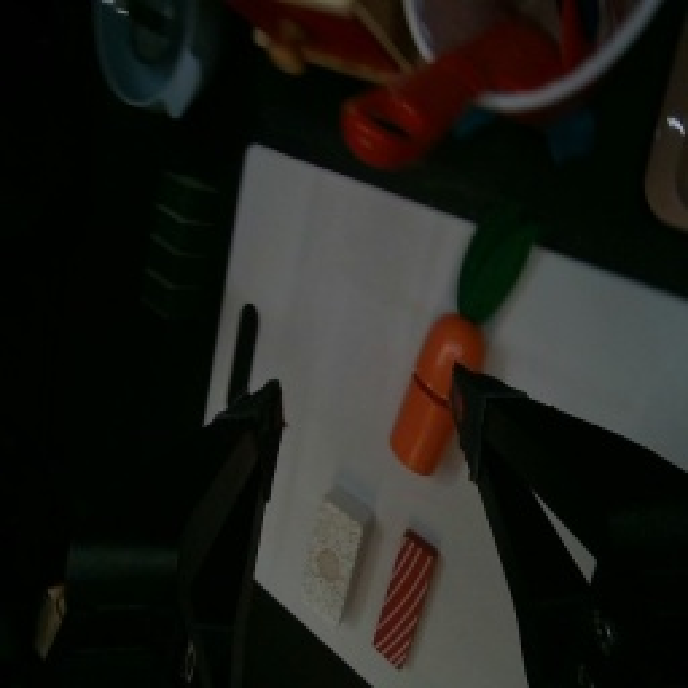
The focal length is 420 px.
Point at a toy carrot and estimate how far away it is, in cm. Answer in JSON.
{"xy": [431, 393], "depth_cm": 25.9}
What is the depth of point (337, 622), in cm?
31.5
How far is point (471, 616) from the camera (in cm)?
29.0
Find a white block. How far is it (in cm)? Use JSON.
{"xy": [337, 538], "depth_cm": 31.2}
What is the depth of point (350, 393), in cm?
32.4
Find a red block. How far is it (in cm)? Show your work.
Position in the image: (407, 597)
Edge pixels: (387, 594), (423, 605)
Size in pixels = sqrt((423 - 387)^2 + (605 - 594)^2) = 38 px
Real size: about 2.6 cm
Distance = focal length * real size / size in pixels = 420 * 2.6 / 38 = 28.7 cm
